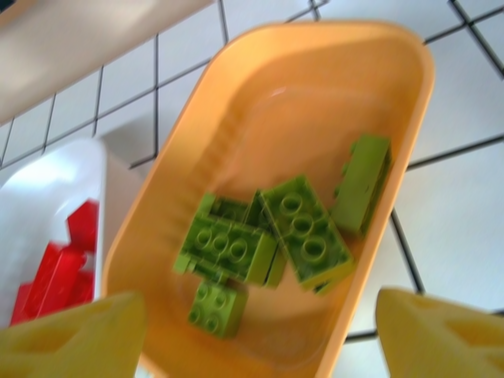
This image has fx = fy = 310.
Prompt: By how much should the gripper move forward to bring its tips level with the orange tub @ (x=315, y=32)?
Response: Around 17.8cm forward.

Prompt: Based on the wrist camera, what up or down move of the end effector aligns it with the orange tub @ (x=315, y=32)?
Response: A correction of 7.6cm up.

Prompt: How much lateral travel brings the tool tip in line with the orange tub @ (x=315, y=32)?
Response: 4.2cm right or so.

